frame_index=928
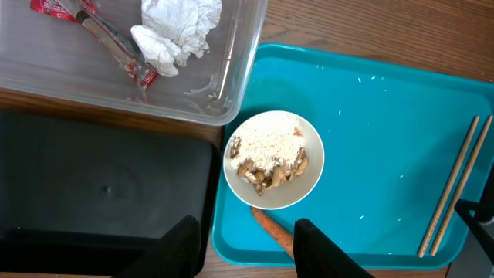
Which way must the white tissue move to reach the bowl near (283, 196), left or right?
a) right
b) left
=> a
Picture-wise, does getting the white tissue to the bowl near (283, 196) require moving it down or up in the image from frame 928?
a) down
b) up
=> a
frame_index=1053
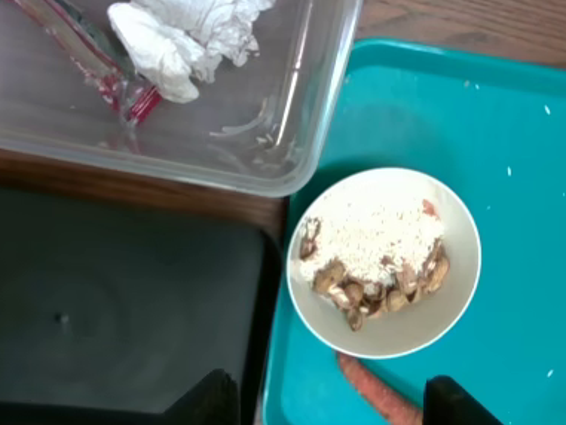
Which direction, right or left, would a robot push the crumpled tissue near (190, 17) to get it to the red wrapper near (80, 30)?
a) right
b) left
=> b
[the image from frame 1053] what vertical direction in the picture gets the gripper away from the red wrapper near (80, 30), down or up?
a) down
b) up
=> a
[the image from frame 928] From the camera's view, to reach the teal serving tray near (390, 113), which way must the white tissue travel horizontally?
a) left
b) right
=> b
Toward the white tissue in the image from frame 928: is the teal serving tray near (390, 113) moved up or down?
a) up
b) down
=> a
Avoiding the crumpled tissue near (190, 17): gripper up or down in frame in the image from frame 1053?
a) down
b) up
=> a
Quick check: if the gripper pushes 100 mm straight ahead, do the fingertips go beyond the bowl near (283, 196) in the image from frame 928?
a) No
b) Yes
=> a
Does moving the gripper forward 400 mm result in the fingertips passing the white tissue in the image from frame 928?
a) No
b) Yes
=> b
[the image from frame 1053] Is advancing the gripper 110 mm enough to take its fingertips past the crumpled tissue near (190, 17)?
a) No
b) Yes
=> a
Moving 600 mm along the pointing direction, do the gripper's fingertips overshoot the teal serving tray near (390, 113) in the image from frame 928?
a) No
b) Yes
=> b
